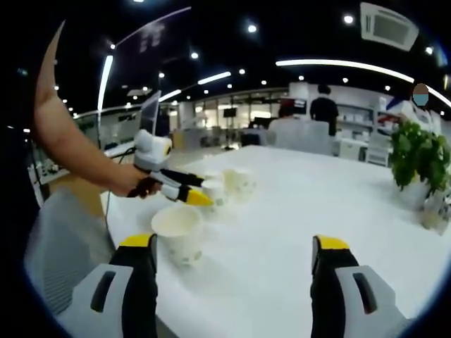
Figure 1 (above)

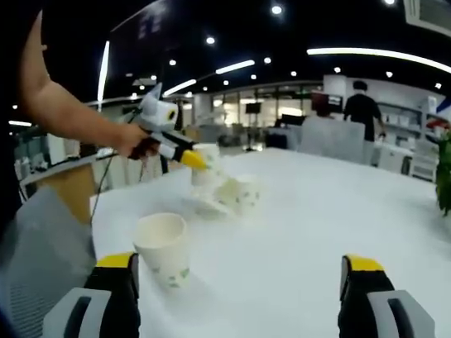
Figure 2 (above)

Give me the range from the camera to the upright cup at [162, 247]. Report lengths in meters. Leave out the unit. 0.17
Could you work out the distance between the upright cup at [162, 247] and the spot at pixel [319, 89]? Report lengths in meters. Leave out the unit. 6.02
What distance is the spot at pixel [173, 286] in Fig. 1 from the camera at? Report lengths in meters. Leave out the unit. 0.16
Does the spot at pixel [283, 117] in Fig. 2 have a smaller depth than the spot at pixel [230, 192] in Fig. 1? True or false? false
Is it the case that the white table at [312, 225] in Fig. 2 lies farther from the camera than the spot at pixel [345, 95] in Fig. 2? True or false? false
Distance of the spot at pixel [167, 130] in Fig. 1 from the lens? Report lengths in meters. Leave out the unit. 5.49
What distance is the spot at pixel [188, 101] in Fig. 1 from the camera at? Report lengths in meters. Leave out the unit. 5.29
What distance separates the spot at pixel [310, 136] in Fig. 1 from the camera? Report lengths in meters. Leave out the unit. 1.05
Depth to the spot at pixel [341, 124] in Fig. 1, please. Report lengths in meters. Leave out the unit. 3.67
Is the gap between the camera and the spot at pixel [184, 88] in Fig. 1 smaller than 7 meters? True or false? true
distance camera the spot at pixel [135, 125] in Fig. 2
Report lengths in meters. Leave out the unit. 0.34
